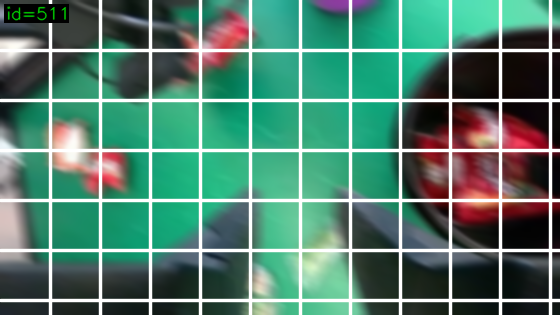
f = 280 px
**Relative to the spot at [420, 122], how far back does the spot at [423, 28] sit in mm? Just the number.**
52

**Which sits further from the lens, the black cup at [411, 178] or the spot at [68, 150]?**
spot at [68, 150]

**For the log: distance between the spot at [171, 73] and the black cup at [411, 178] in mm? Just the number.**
222

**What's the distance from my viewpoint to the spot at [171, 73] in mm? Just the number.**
265

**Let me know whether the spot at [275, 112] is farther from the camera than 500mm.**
no

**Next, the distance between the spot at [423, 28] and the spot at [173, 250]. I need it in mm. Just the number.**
348

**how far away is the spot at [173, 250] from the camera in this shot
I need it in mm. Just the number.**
62

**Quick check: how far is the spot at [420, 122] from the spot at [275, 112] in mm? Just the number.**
161

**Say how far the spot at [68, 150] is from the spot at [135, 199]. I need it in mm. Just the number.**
139

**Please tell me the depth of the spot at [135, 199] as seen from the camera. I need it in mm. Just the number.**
386

